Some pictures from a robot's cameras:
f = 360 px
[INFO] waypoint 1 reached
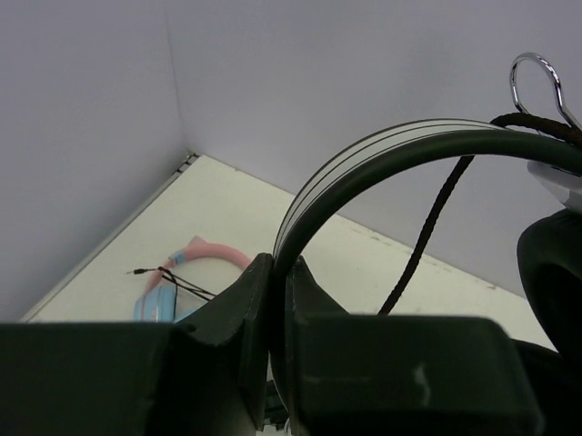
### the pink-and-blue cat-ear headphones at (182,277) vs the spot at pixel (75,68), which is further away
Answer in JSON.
{"estimate": "pink-and-blue cat-ear headphones at (182,277)"}

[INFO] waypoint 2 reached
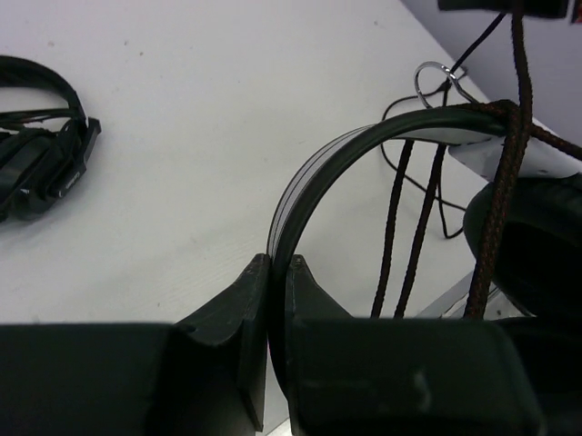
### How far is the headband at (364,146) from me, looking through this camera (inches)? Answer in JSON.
{"estimate_in": 4.6}

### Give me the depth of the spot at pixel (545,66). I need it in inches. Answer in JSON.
{"estimate_in": 23.8}

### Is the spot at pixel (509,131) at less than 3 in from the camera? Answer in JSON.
{"estimate": false}

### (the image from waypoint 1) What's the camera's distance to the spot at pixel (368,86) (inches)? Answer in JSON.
{"estimate_in": 20.1}

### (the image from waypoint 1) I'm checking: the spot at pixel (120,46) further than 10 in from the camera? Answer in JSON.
{"estimate": true}

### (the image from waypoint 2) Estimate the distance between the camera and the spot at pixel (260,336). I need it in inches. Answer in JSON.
{"estimate_in": 4.0}

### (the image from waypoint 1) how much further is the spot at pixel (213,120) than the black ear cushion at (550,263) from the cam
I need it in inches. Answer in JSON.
{"estimate_in": 21.6}

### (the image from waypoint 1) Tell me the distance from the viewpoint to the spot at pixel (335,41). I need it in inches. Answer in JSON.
{"estimate_in": 19.2}

